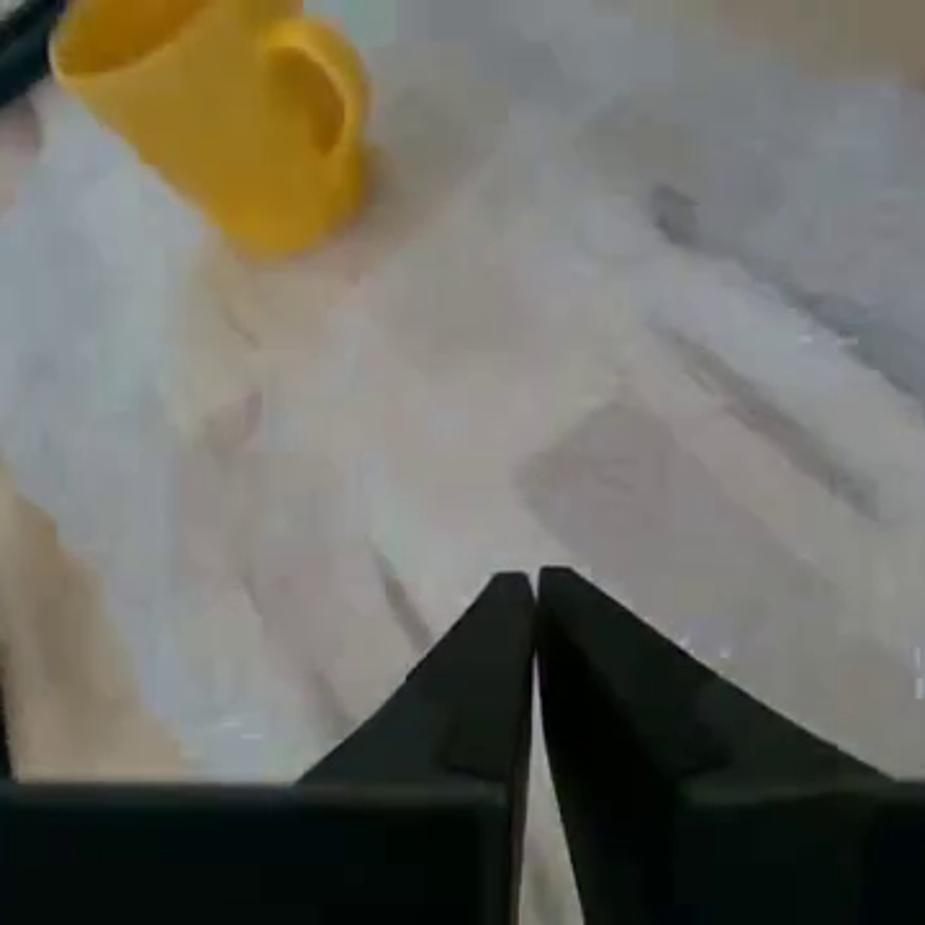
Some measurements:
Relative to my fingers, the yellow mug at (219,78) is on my left.
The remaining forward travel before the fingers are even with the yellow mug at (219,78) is 201 millimeters.
